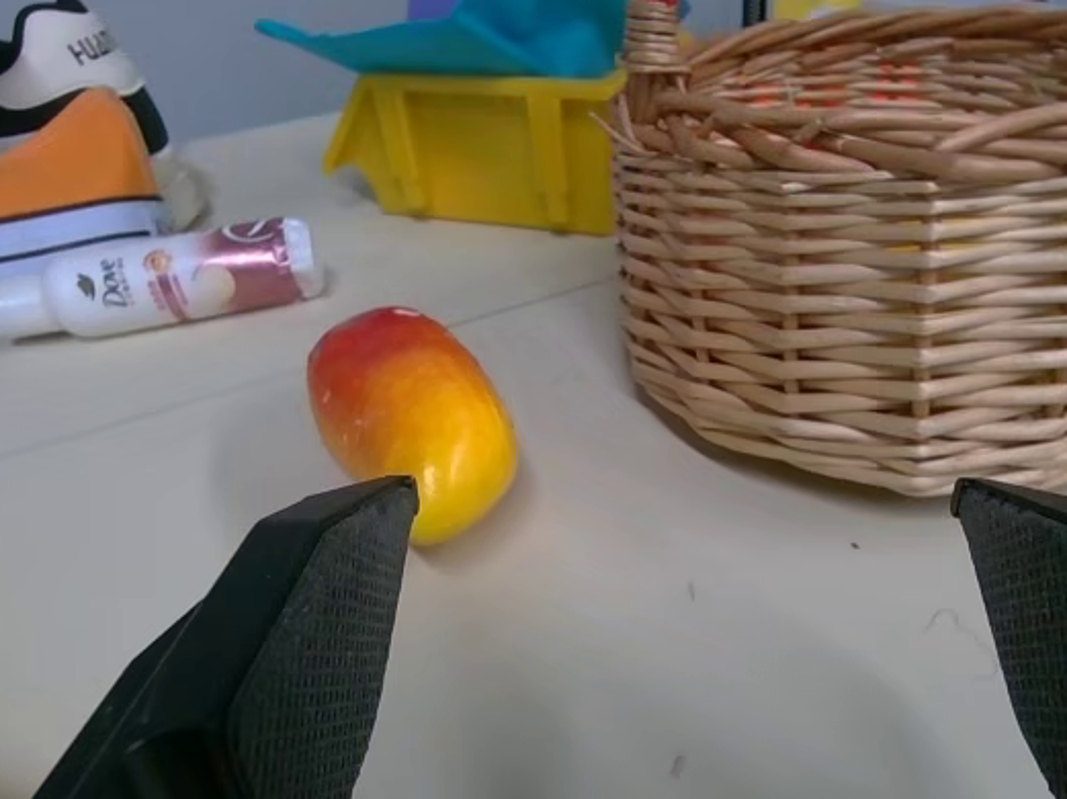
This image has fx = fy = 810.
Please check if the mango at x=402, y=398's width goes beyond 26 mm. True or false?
true
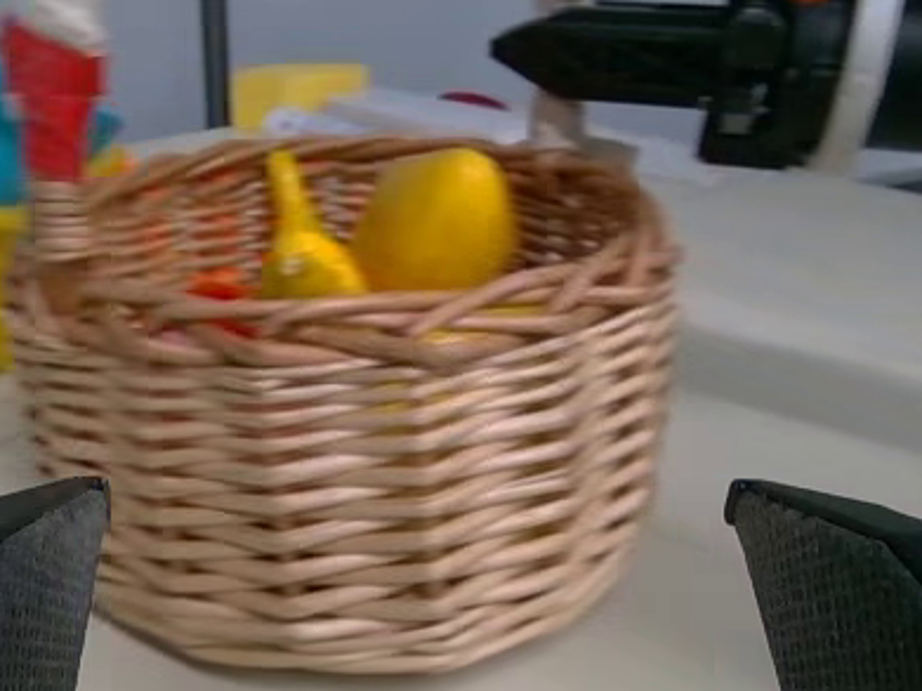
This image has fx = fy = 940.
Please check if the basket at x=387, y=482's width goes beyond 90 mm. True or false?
true
